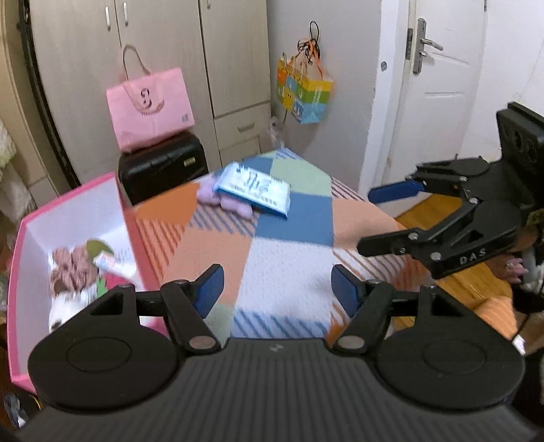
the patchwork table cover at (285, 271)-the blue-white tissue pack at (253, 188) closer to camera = the patchwork table cover
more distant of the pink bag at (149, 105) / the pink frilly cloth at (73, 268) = the pink bag
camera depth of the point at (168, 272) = 0.342m
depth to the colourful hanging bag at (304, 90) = 0.880m
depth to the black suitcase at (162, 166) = 0.880m
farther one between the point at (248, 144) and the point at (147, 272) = the point at (248, 144)
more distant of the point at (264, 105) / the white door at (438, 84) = the point at (264, 105)
